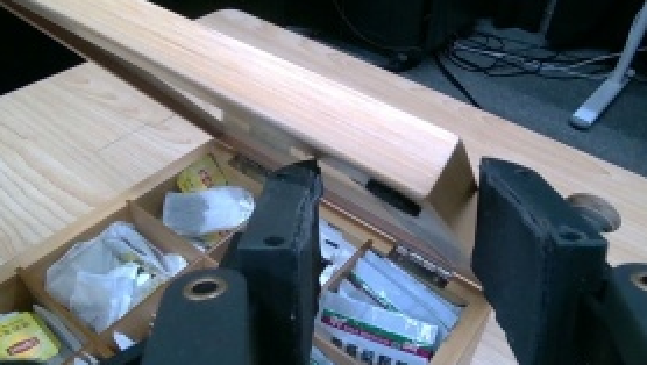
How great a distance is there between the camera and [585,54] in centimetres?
211.0

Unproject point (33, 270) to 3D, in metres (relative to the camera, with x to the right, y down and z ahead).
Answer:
(-0.159, 0.049, 0.292)

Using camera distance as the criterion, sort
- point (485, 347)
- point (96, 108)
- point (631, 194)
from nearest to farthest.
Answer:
point (485, 347), point (631, 194), point (96, 108)

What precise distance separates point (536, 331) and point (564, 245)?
0.58 inches

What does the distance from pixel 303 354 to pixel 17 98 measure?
22.55 inches

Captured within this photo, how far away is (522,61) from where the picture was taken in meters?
2.078

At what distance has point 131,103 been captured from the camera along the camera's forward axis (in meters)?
0.541

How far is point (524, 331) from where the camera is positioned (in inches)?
3.06

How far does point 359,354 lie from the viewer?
0.262 m

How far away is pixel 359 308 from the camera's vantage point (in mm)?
271

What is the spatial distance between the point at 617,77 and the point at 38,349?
78.95 inches

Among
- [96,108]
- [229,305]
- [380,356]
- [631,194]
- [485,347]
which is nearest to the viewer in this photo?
[229,305]

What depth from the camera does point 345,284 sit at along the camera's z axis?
0.947 ft

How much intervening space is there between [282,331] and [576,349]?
0.044m

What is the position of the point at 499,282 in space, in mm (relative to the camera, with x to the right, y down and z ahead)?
(31, 17, 87)

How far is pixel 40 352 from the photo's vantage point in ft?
0.884

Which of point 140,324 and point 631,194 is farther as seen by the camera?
point 631,194

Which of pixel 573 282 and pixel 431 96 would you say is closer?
pixel 573 282

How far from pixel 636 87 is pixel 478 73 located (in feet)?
2.074

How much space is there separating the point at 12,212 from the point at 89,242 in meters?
0.155

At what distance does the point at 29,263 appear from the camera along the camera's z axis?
29.1cm

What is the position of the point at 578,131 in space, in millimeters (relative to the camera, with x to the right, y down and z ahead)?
(887, -177, 1691)

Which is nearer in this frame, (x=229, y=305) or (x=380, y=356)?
(x=229, y=305)
